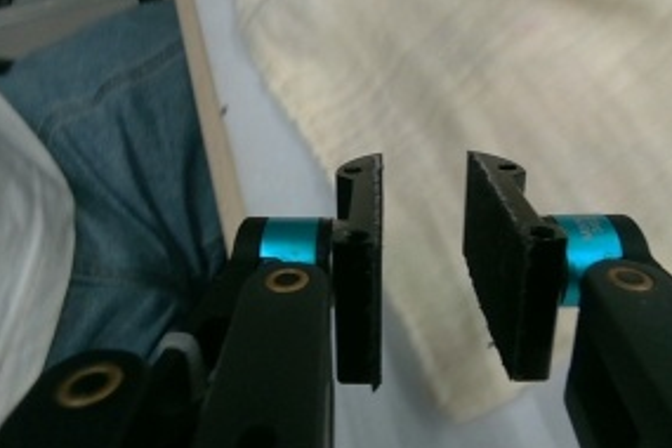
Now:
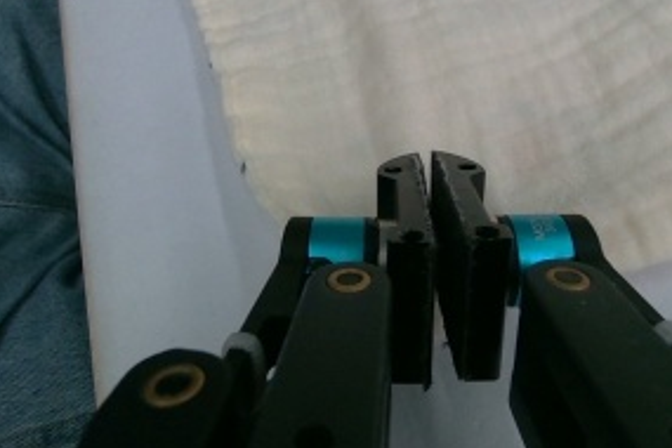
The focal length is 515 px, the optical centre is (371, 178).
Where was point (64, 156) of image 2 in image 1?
[155, 235]
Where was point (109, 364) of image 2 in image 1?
hidden
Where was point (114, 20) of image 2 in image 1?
[264, 135]
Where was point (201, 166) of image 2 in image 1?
hidden
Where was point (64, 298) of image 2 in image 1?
hidden
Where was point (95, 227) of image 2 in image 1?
hidden
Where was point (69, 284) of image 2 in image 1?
hidden
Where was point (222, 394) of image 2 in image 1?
on the gripper
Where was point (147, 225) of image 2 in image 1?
hidden
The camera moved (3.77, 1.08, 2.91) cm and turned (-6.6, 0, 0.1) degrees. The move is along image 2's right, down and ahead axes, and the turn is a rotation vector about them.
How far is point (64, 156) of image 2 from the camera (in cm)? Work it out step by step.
Same point in image 1: (155, 235)
Lens distortion: small
Corrected for the turn = (155, 235) rotated by (6.6, 0, -0.1) degrees = (156, 176)
Disparity in x = 156 - 64 = 92 px
Pixels from centre = 156 - 371 = -215 px
Depth = (focal length * move right - pixels from centre * move ahead) / disparity = (515 * 3.77 - (-215) * 2.91) / 92 = (1941.55 - (-625.65)) / 92 = 2567.2 / 92 = 27.9 cm
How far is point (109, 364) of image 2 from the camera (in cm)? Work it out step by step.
Same point in image 1: hidden, so can't triangulate
Depth: about 10.8 cm
